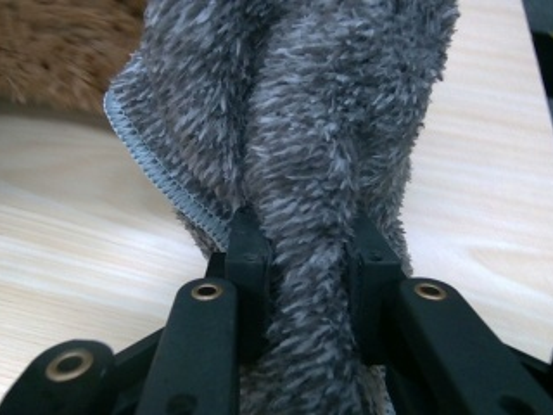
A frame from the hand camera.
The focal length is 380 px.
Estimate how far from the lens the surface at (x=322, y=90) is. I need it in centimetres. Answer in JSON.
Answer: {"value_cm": 8}
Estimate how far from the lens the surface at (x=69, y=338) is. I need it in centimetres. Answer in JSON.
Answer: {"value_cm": 15}
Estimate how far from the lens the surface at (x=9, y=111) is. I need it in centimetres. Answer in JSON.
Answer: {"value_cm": 21}
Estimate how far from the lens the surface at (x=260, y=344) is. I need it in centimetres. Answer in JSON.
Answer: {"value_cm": 8}
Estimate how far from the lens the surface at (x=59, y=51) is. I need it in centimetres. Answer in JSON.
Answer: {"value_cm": 18}
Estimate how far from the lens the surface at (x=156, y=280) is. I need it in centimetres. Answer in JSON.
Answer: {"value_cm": 17}
